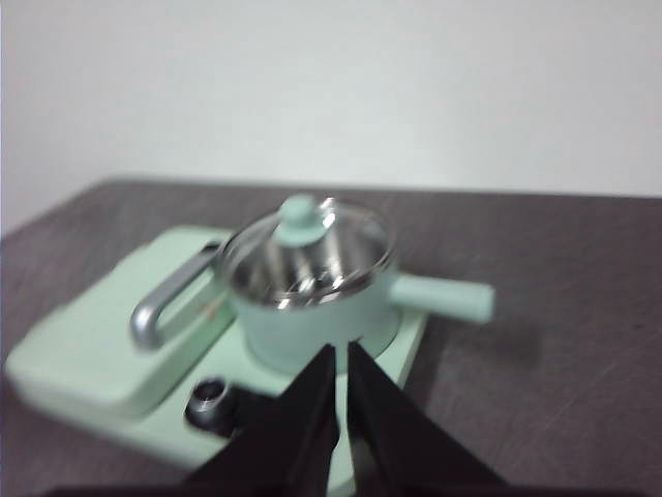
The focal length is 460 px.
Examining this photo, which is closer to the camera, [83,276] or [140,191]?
[83,276]

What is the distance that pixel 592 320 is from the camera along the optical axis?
48.9 centimetres

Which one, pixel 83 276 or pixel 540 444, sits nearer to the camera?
pixel 540 444

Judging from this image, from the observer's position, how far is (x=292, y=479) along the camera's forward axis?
6.9cm

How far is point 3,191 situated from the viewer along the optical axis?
1269mm

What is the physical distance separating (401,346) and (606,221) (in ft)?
1.314

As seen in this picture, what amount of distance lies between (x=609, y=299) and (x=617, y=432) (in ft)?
0.572

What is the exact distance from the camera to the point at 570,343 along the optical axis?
0.467m

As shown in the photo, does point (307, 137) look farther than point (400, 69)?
Yes

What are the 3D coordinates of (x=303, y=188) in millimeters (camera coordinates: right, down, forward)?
(-67, -109, 876)

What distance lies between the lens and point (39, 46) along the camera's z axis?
37.05 inches

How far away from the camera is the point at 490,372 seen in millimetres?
450

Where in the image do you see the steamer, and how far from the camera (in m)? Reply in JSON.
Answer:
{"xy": [311, 295], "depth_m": 0.353}

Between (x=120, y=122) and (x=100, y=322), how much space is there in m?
0.669

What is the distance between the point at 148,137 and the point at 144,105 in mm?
71

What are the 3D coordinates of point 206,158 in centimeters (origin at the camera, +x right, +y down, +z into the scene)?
(-27.2, -18.0, 95.5)

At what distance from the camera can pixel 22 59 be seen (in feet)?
3.219

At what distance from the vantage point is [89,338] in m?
0.434
